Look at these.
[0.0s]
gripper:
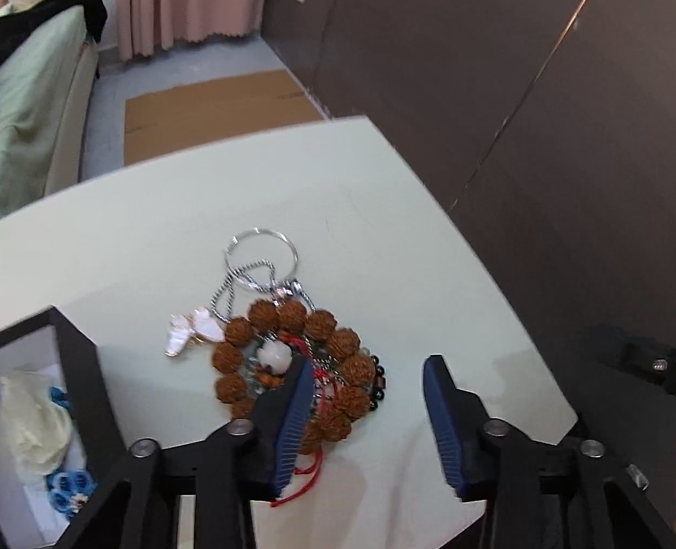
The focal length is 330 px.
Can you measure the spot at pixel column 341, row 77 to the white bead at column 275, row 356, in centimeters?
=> The distance separating the spot at pixel column 341, row 77 and the white bead at column 275, row 356 is roughly 99.8 centimetres.
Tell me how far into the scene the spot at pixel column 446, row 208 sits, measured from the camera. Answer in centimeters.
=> The distance from the camera to the spot at pixel column 446, row 208 is 72.9 centimetres.
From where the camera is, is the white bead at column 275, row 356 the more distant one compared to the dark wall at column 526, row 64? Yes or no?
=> No.
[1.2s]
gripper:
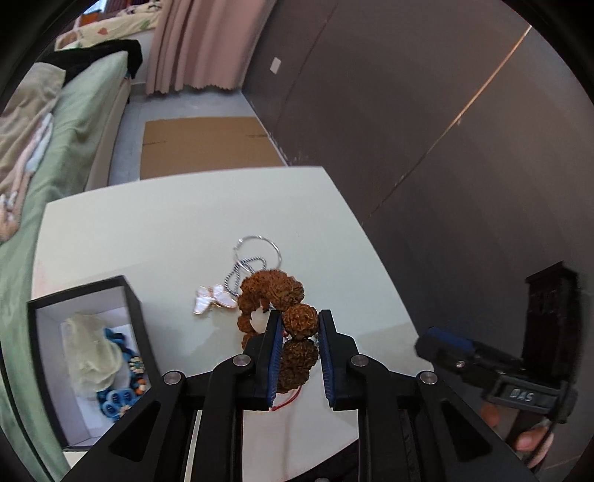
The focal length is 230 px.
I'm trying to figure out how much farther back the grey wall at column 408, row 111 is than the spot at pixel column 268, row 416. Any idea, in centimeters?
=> The depth offset of the grey wall at column 408, row 111 relative to the spot at pixel column 268, row 416 is 32.9 centimetres.
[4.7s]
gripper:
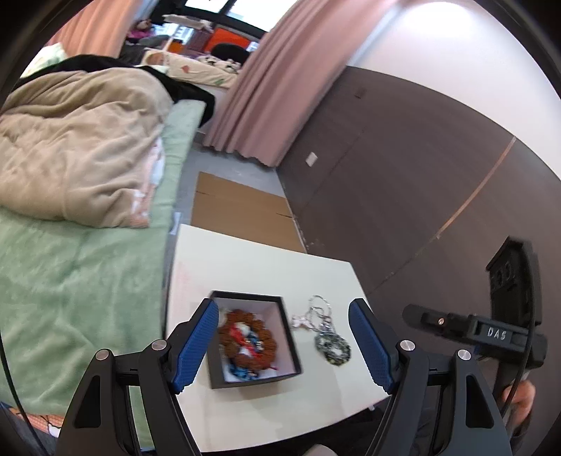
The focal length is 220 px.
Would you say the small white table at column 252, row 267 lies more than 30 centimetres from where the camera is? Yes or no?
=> Yes.
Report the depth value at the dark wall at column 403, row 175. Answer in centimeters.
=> Looking through the camera, the dark wall at column 403, row 175 is about 81.0 centimetres away.
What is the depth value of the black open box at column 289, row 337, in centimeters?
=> The distance from the camera to the black open box at column 289, row 337 is 26.8 centimetres.
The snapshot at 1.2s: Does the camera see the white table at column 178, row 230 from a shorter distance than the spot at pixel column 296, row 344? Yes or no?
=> No.
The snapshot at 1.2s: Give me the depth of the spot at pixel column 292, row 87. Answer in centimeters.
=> From where the picture was taken, the spot at pixel column 292, row 87 is about 87.5 centimetres away.
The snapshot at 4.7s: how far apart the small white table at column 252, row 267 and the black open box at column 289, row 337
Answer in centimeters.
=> Going straight from the small white table at column 252, row 267 to the black open box at column 289, row 337 covers 16.0 centimetres.
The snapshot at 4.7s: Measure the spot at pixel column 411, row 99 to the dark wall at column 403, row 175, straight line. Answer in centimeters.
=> distance from the spot at pixel column 411, row 99 to the dark wall at column 403, row 175 is roughly 46.0 centimetres
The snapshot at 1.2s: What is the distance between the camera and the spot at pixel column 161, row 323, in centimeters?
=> Looking through the camera, the spot at pixel column 161, row 323 is about 17.0 centimetres away.
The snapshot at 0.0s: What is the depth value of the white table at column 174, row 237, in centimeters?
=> Seen from the camera, the white table at column 174, row 237 lies at a depth of 22.3 centimetres.
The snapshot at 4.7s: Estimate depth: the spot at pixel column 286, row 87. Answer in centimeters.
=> Seen from the camera, the spot at pixel column 286, row 87 lies at a depth of 127.8 centimetres.
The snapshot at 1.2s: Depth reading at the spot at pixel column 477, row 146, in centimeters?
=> The z-distance from the camera to the spot at pixel column 477, row 146 is 36.8 centimetres.
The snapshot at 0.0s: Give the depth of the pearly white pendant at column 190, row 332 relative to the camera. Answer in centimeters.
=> From the lens, the pearly white pendant at column 190, row 332 is about 19.1 centimetres away.
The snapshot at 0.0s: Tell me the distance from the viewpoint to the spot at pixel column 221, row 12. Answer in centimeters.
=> The camera sees the spot at pixel column 221, row 12 at a depth of 110.8 centimetres.
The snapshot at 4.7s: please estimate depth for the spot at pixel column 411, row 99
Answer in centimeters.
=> The spot at pixel column 411, row 99 is at a depth of 77.3 centimetres.
